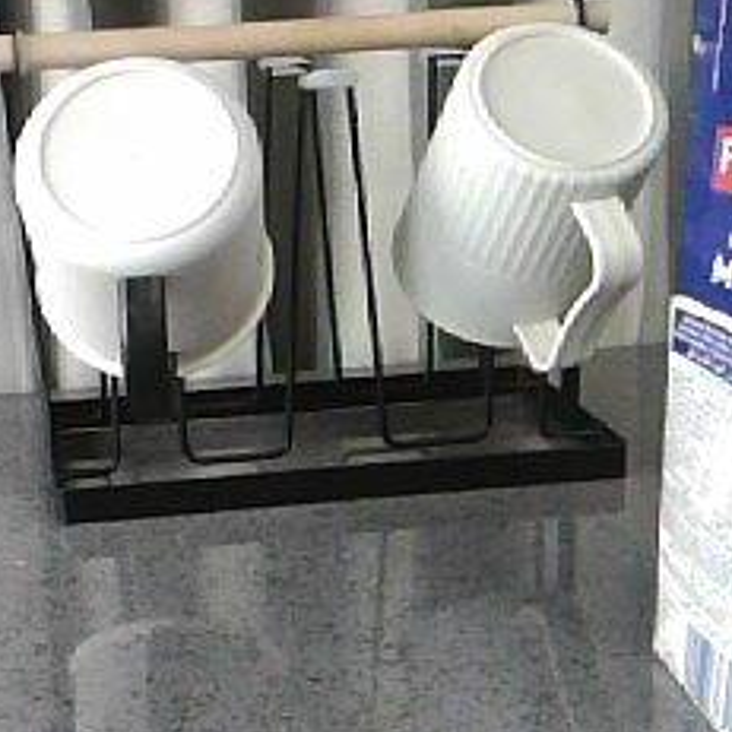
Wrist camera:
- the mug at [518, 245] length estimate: 117 millimeters
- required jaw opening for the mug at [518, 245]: 81 millimeters
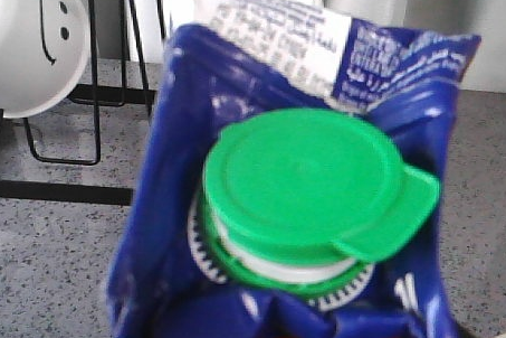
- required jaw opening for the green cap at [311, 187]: 32 millimeters
